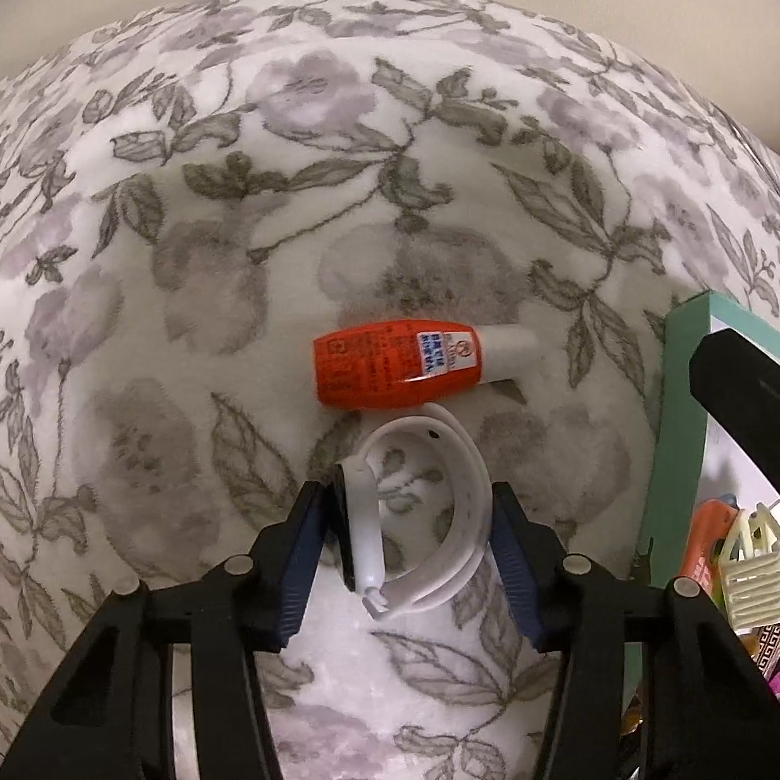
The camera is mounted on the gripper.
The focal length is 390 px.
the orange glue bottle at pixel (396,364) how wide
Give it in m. approximately 0.021m
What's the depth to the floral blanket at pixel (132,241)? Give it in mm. approximately 109mm
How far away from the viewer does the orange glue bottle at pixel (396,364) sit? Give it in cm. approximately 9.6cm
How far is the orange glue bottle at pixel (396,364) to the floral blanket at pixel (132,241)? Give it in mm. approximately 109mm
